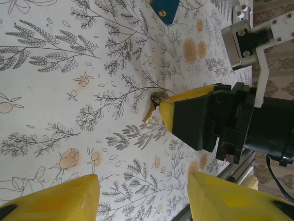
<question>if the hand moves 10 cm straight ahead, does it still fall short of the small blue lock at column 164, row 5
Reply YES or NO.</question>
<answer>YES</answer>
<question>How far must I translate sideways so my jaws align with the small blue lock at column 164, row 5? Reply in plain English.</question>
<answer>The TCP must translate sideways to align with the small blue lock at column 164, row 5, by 2.7 cm right.</answer>
